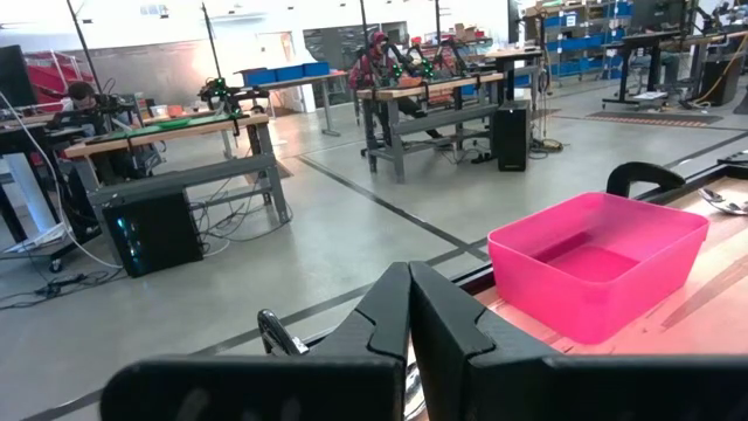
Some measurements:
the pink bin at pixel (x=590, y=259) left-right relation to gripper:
right
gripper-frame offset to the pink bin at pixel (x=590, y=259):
right 23.7 cm, down 14.3 cm, forward 29.7 cm
